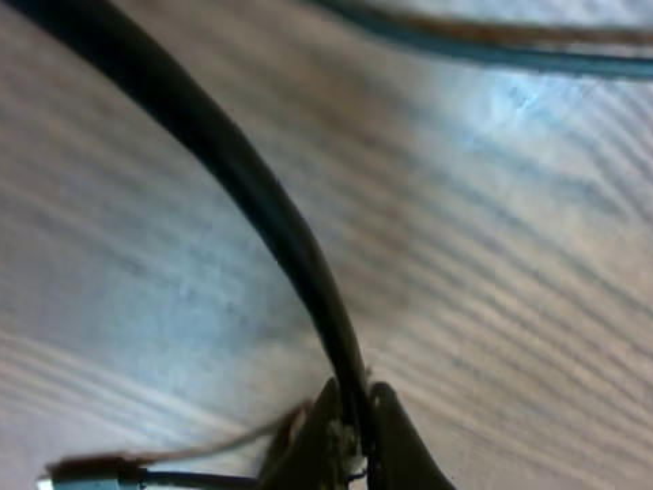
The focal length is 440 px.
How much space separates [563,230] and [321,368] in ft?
0.255

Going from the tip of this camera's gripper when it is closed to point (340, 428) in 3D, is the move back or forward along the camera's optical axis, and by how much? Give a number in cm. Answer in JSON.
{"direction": "back", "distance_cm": 2.4}

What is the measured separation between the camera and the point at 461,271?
0.374ft

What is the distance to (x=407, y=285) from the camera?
0.117m

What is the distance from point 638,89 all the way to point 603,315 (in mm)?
63

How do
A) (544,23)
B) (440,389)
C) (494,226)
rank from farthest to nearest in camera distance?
(440,389)
(494,226)
(544,23)

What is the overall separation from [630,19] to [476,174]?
1.69 inches

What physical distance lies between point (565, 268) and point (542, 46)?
0.057 metres

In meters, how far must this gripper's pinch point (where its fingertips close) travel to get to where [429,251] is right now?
0.041

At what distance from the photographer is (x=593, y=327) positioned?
122 mm

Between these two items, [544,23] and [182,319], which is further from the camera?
[182,319]

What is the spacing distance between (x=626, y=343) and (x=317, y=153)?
10.7 cm

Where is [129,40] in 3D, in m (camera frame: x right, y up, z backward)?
(-0.038, 0.040, -0.089)

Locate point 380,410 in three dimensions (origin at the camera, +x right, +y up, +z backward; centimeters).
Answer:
(0.9, -2.9, -7.6)

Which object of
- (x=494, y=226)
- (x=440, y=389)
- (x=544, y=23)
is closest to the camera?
(x=544, y=23)

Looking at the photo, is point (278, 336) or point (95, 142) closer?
point (95, 142)

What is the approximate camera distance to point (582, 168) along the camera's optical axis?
0.099 meters

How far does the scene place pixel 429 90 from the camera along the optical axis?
92mm

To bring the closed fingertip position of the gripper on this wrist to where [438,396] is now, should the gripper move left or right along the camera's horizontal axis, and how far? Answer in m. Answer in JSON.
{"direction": "right", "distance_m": 0.028}

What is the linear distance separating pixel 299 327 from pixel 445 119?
68mm

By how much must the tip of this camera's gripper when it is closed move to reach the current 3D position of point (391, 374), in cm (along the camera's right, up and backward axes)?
(1.2, -0.5, -3.8)

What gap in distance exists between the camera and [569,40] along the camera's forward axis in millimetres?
86

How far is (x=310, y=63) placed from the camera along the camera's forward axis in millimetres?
91

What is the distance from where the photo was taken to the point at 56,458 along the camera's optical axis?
15.6 cm

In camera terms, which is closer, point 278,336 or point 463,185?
point 463,185

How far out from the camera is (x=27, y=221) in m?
0.112

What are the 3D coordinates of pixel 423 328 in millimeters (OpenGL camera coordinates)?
(28, -24, -124)
